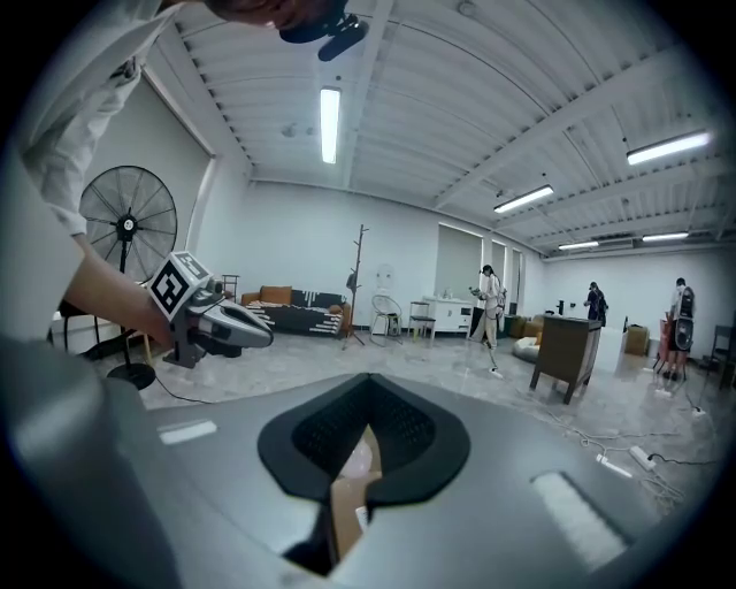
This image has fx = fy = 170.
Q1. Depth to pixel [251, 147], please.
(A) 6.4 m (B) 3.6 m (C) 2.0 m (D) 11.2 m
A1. C

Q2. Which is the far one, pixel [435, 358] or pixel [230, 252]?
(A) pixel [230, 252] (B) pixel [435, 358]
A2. A

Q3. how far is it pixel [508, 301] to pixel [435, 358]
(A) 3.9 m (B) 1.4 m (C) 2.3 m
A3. A

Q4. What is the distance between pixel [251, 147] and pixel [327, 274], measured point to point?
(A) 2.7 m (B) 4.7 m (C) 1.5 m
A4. A

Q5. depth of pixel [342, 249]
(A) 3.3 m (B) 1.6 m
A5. A

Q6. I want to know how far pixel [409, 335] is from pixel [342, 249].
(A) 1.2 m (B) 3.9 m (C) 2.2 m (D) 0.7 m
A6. C

